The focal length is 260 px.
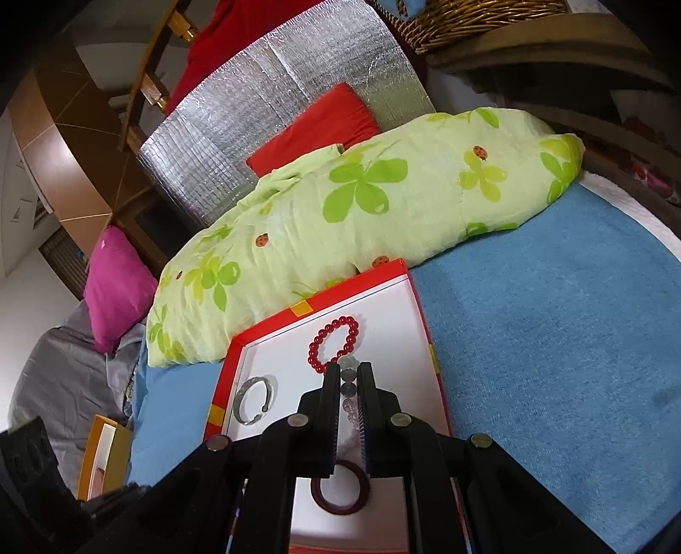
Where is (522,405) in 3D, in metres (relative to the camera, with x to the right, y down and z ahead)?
(0.126, 0.075, 0.144)

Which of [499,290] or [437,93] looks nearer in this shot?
[499,290]

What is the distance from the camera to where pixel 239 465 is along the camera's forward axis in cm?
6.3

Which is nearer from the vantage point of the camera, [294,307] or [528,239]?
[528,239]

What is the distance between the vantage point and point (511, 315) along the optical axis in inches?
7.59

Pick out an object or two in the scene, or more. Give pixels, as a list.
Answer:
- bangle (253, 401)
- orange box (102, 456)
- dark red ring (339, 490)
- red bracelet (334, 345)
- magenta pillow (117, 290)

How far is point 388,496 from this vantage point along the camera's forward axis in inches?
5.76

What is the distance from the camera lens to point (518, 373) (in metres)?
0.16

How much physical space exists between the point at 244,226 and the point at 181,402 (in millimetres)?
333

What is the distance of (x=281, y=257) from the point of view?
11.45 inches

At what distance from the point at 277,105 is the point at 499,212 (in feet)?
2.48

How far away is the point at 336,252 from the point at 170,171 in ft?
3.00

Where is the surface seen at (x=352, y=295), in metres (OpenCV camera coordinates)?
(0.008, -0.006, 0.302)

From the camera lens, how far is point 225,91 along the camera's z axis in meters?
0.57

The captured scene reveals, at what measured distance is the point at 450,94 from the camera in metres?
0.60

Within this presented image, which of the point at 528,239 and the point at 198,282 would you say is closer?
the point at 528,239

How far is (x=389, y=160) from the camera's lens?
0.26 metres

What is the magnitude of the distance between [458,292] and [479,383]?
0.10m
